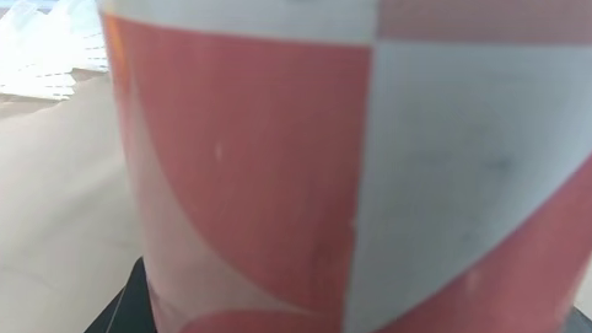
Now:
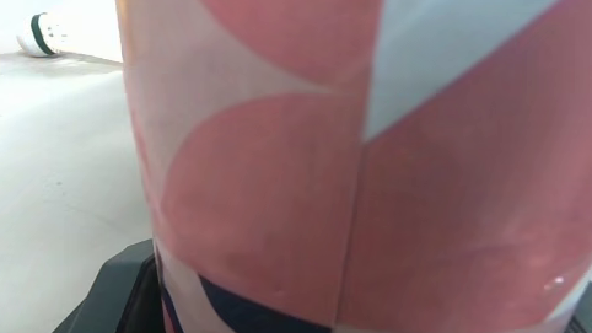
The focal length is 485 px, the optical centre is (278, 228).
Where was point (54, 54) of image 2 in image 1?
out of view
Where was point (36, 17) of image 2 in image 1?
out of view
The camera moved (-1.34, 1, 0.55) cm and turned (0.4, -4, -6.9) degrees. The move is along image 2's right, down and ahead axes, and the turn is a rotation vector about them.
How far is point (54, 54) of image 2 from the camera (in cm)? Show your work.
Same point in image 1: out of view, so can't triangulate
Estimated depth ≈ 29.4 cm
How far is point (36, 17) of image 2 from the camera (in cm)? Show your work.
Same point in image 1: out of view, so can't triangulate
Estimated depth ≈ 28.8 cm
